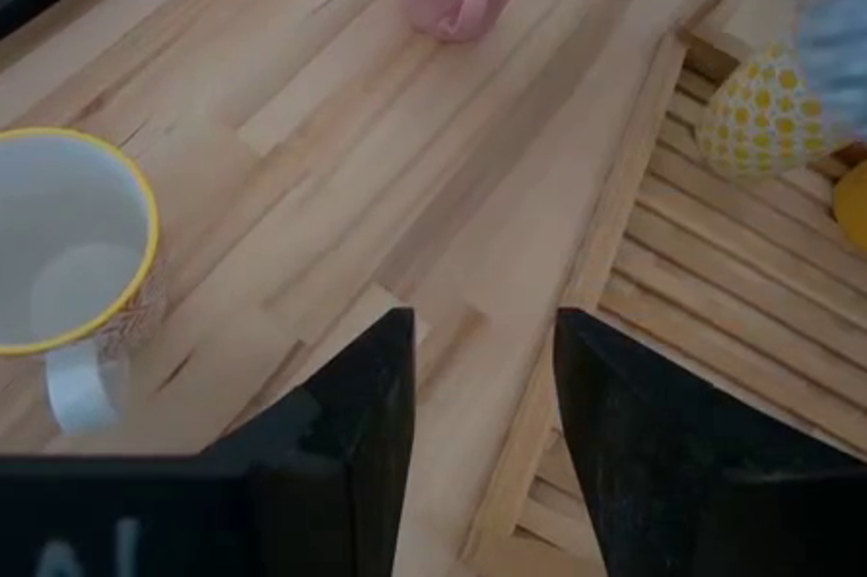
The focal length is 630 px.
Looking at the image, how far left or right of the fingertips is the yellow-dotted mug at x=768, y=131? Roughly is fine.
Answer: right: 192 mm
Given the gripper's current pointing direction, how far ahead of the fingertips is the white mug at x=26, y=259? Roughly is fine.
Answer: approximately 182 mm
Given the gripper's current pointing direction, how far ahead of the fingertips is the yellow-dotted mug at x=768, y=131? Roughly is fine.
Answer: approximately 288 mm
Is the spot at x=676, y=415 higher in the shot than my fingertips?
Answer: no
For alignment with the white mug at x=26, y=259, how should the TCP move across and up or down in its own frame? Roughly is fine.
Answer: left: 210 mm, down: 59 mm
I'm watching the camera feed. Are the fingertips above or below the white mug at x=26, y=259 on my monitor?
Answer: below
